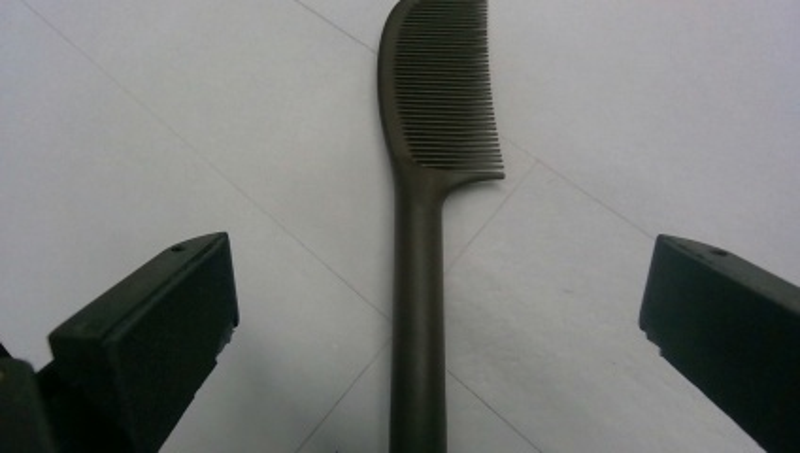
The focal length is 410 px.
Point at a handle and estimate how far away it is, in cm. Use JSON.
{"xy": [421, 344], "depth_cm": 14.6}
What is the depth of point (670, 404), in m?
0.146
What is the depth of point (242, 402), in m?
0.155
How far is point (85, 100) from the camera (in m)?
0.200
